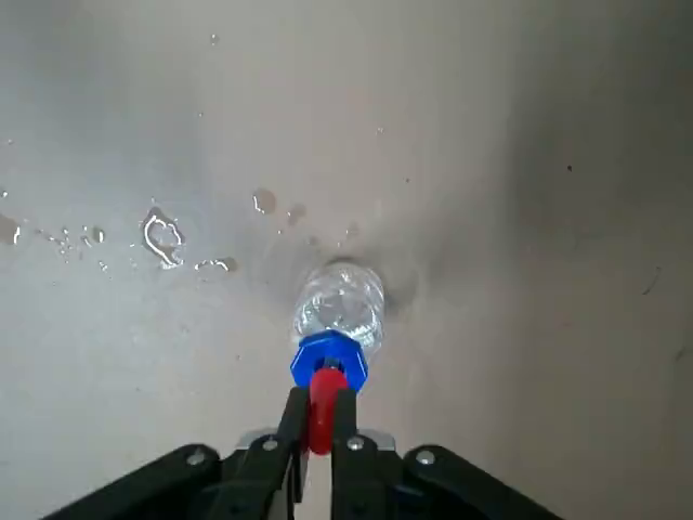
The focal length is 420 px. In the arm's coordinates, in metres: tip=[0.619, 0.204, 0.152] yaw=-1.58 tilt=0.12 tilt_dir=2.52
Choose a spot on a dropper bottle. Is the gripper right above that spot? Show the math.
Dropper bottle: pixel (339, 310)
Spot straight below the gripper: (334, 369)
Gap right in the image ≈ -0.001 m
Gap up in the image ≈ 0.013 m
Image right, in the arm's axes = (cos(yaw), sin(yaw)) = (cos(-1.58), sin(-1.58)) = (-0.009, -1.000)
Image up, in the arm's axes = (-sin(yaw), cos(yaw)) = (1.000, -0.009)
Move = gap right × image right + gap up × image up = -0.001 × (-0.009, -1.000) + 0.013 × (1.000, -0.009) = (0.013, 0.001) m
Target = tip + move = (0.619, 0.204) + (0.013, 0.001) = (0.632, 0.205) m
Length of the move = √(0.013² + 0.001²) = 0.013 m
Lined up (within 0.02 m)? 0.013 < 0.02, so yes
